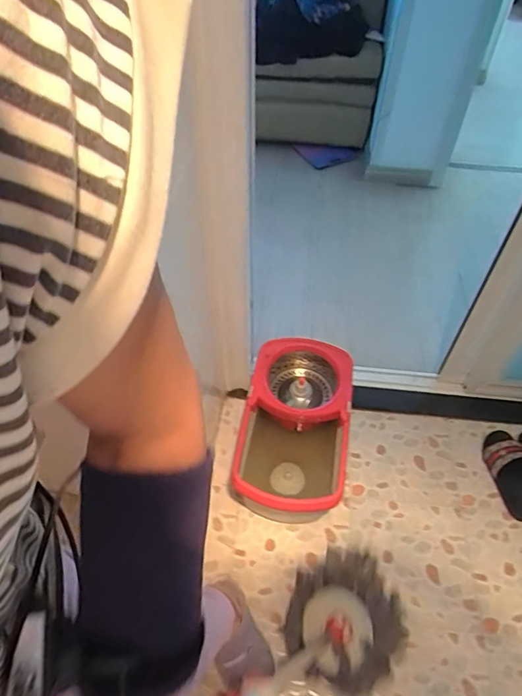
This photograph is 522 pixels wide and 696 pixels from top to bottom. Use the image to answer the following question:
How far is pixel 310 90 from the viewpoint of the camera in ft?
8.097

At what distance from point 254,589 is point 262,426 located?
438 mm

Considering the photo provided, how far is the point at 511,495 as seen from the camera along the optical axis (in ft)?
4.153

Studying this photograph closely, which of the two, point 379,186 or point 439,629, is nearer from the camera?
point 439,629

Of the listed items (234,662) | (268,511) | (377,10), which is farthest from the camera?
(377,10)

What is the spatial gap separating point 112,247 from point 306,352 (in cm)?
118.8

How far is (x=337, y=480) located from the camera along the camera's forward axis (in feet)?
3.670

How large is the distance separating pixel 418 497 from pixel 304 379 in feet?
1.465

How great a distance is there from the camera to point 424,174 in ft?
7.359

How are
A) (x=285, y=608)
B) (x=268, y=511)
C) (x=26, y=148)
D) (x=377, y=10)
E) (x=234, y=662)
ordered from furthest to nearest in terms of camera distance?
(x=377, y=10)
(x=268, y=511)
(x=285, y=608)
(x=234, y=662)
(x=26, y=148)

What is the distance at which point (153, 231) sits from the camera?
179 mm

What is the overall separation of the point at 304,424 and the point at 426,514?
1.317 feet

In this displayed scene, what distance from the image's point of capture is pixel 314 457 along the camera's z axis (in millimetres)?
1322

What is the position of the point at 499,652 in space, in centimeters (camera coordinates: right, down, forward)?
(53.4, 68.4, 107.2)

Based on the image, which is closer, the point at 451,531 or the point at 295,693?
the point at 295,693

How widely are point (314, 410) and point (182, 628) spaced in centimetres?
89.3

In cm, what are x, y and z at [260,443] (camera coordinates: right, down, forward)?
(-0.3, 28.1, 141.2)

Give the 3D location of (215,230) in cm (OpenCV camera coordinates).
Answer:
(-9.8, -25.2, 102.5)

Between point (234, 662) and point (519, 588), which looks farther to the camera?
point (519, 588)

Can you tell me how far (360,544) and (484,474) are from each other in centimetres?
39.9

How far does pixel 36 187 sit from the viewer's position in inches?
5.17

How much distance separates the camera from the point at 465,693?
1.032 meters

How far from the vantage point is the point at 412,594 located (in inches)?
45.66
